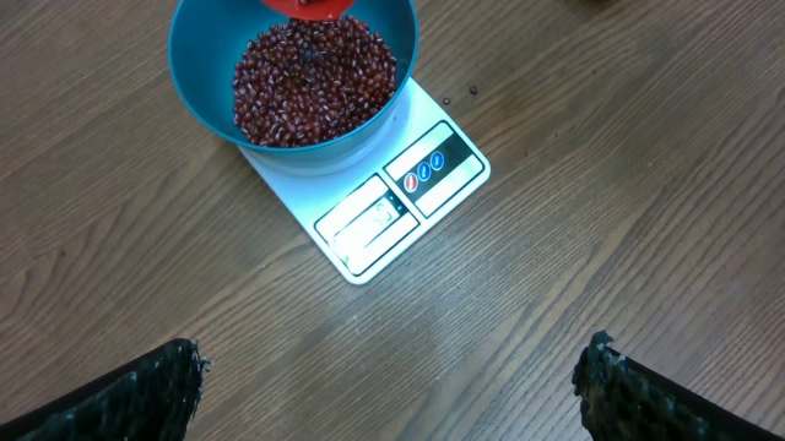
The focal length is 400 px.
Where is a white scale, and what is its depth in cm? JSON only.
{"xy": [366, 197], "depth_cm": 32.6}
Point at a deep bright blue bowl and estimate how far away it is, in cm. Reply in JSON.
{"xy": [216, 25], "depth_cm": 29.9}
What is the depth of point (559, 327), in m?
0.320
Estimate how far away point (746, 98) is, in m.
0.362
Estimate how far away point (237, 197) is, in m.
0.351
